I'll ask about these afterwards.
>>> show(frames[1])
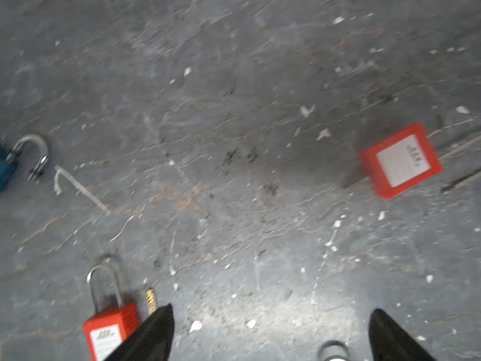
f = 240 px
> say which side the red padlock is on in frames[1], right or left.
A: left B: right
A
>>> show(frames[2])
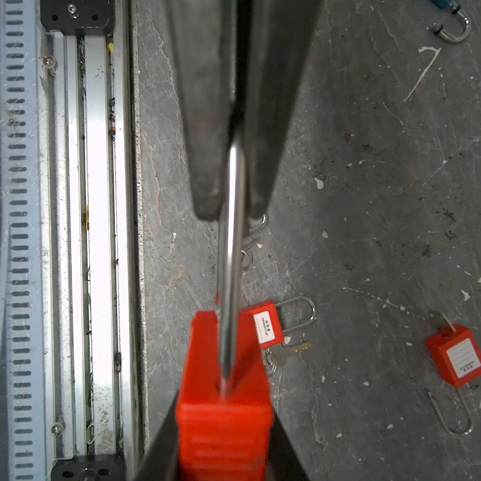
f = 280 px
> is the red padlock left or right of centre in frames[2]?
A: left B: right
B
